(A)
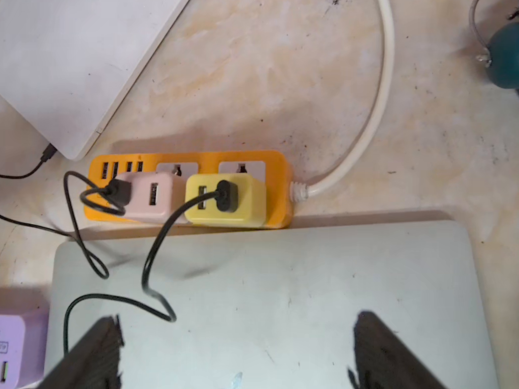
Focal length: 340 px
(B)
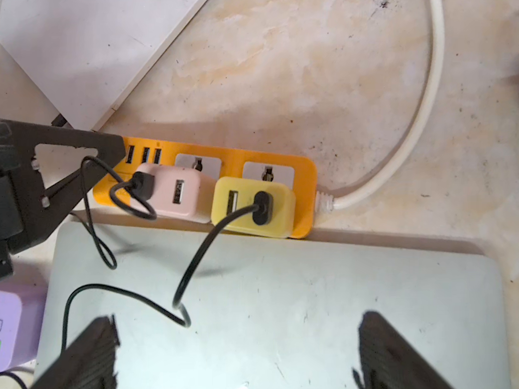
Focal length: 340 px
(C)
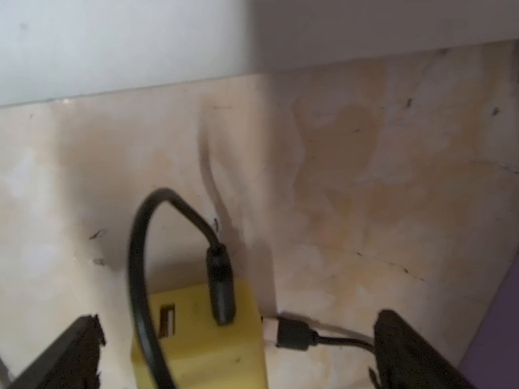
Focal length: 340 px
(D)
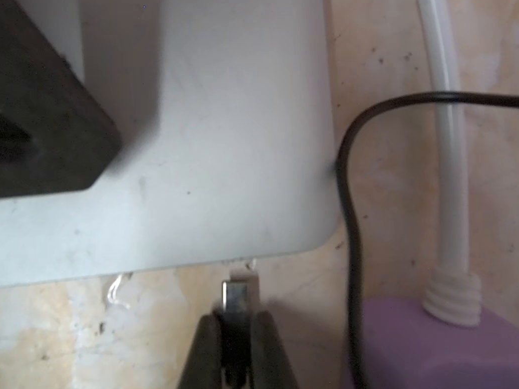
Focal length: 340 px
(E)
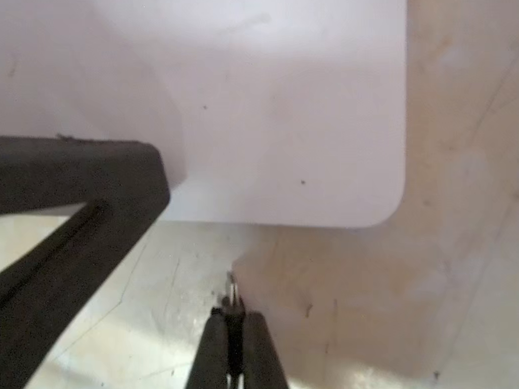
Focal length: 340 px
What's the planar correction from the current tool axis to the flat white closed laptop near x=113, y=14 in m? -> 0.031 to the left / 0.079 up
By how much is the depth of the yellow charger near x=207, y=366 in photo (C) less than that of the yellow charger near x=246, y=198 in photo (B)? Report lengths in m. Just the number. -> 0.076
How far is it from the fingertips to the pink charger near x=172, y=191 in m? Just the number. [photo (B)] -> 0.100
